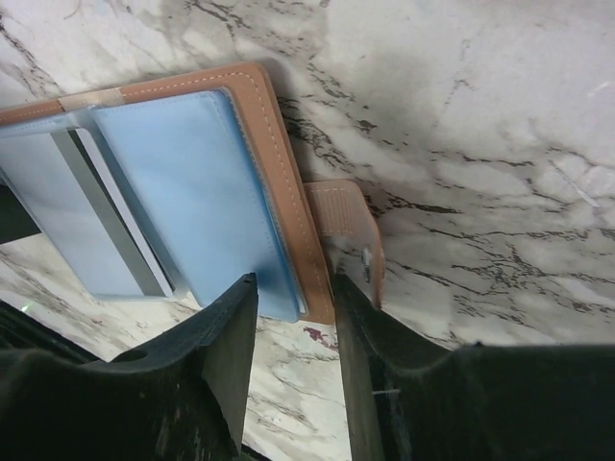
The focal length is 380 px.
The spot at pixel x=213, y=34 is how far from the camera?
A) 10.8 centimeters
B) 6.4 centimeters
A

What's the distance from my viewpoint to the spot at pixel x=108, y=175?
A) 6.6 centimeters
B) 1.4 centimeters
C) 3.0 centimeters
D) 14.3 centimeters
D

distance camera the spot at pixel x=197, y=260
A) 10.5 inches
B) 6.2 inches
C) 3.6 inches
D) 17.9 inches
B

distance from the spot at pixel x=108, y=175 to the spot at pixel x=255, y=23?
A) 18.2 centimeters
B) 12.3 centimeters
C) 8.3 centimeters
C

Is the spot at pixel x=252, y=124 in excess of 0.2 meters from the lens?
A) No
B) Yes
A

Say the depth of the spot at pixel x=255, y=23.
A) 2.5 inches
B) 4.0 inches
B

